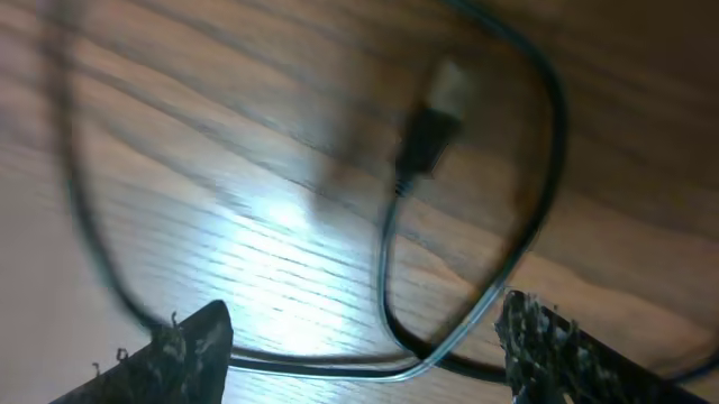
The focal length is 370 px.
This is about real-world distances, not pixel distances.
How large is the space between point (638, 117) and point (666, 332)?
3.18 inches

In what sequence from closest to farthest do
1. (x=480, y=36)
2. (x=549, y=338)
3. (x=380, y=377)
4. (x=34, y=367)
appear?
(x=549, y=338), (x=480, y=36), (x=380, y=377), (x=34, y=367)

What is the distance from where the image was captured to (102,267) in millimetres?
151

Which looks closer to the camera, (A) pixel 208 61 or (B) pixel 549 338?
(B) pixel 549 338

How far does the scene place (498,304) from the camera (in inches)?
5.35

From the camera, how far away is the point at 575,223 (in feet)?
0.408

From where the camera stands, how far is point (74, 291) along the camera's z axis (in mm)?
156

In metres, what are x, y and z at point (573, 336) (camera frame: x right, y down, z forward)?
(0.041, 0.026, 0.069)

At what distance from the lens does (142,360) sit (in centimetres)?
6.4

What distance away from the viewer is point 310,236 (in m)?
0.136

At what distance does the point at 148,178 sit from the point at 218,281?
4.8 centimetres

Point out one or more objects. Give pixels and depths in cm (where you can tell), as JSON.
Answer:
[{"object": "wooden table", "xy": [281, 225], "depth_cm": 13.6}, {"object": "black cable", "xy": [382, 269]}]

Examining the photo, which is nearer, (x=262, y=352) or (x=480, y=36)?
(x=480, y=36)

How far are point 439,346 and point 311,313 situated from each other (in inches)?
2.06

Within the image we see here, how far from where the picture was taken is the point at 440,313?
0.140 metres

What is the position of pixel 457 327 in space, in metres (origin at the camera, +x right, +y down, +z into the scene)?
(0.039, 0.049, 0.140)

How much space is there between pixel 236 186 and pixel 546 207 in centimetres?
11.0

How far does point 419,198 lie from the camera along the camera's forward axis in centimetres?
12.8
